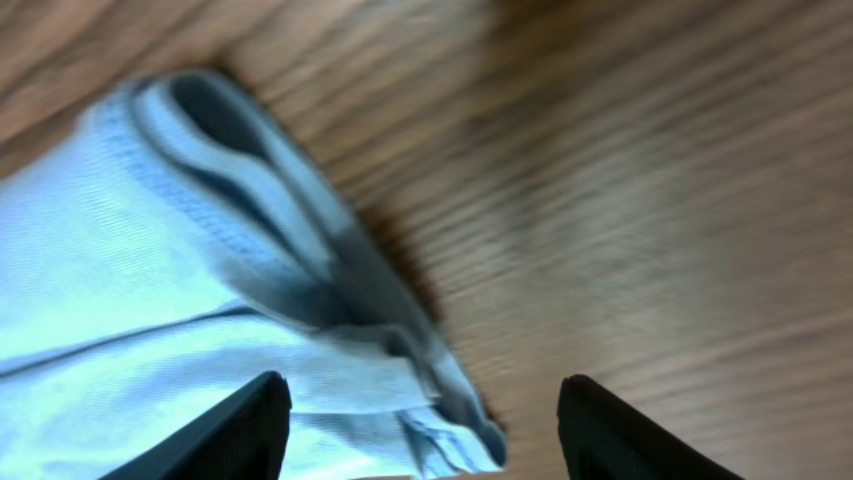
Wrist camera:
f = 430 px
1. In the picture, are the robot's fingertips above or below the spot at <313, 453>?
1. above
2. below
1. above
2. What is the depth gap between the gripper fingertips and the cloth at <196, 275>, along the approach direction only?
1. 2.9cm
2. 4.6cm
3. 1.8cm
1. 2.9cm
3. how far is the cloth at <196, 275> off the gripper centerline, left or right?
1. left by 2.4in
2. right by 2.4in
1. left by 2.4in
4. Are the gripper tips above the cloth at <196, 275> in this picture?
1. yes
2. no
2. no
